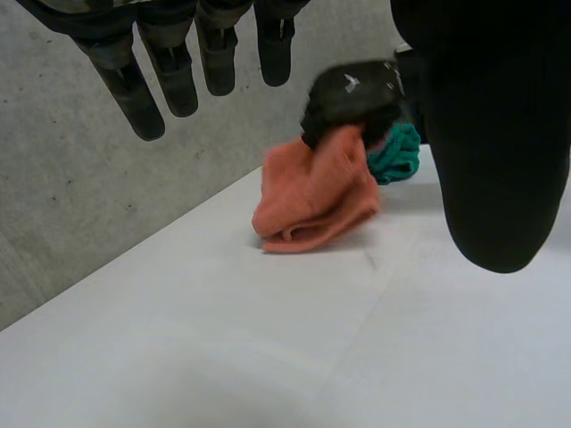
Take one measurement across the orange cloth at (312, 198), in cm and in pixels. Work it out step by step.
True span ≈ 15.1 cm
Edge pixels: (296, 140), (325, 244)
Apparent span = √((325 - 296)² + (244 - 140)²) = 108 px
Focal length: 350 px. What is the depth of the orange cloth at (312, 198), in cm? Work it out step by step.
Depth = focal length × true span / apparent span = 350 × 15.1 / 108 = 48.9 cm
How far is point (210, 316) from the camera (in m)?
0.42
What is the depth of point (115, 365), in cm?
38.7
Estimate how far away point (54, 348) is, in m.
0.46
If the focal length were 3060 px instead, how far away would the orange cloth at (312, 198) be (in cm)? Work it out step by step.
Depth = focal length × true span / apparent span = 3060 × 15.1 / 108 = 427.8 cm
